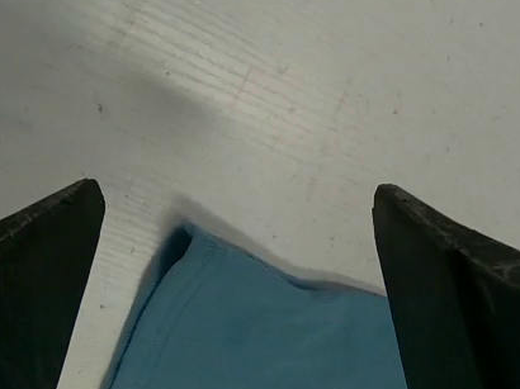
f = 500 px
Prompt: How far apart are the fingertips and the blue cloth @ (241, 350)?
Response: approx 13.8 cm

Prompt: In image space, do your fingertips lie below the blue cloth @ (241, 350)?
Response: no

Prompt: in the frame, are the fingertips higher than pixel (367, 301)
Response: yes

